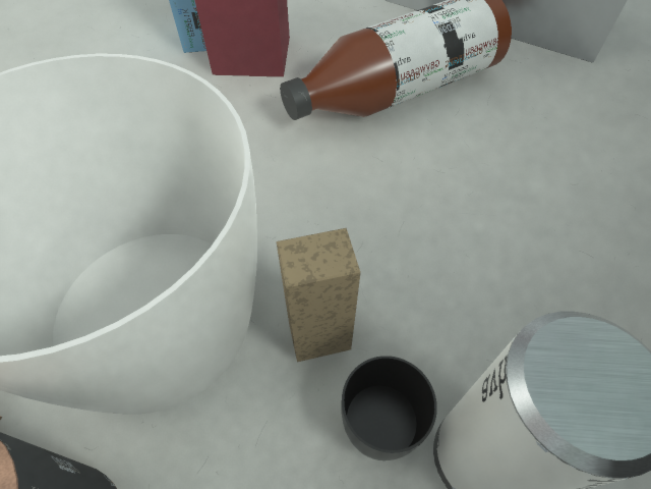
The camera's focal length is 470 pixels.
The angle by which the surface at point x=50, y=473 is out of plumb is 0 deg.
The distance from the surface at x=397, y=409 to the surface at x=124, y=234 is 8.5 in.
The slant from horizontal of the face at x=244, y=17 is 90 deg.
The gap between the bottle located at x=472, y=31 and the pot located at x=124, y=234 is 4.3 in.
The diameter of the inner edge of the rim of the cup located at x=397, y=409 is 1.8 in.
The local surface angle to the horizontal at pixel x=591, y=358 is 0 deg.
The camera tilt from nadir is 34 deg.
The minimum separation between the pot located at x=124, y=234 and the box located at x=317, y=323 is 0.4 in.
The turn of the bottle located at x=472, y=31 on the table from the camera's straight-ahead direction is 60 deg.
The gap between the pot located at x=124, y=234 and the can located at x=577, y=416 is 4.2 in.
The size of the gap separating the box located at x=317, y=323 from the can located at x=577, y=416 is 2.6 in.
